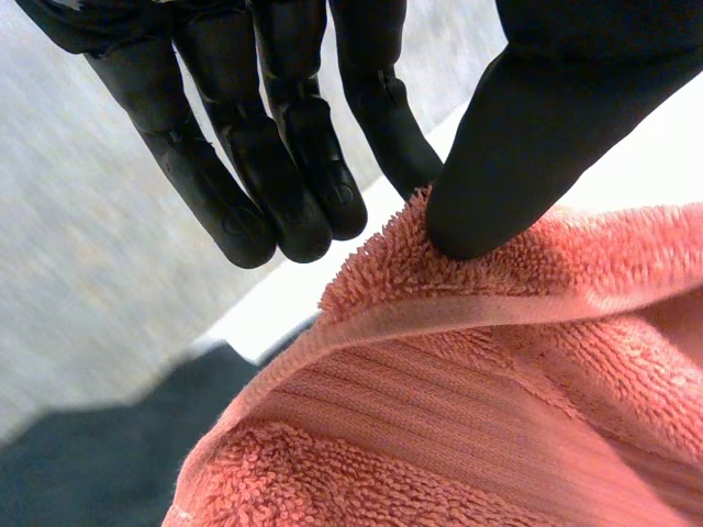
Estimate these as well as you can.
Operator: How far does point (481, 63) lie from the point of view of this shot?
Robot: 0.818 meters
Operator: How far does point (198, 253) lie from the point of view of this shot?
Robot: 0.638 meters
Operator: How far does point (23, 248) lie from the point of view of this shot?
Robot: 0.527 meters
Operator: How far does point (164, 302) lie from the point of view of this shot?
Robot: 0.628 meters
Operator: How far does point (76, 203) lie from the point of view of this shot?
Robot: 0.545 meters
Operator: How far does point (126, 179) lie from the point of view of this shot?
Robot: 0.569 meters
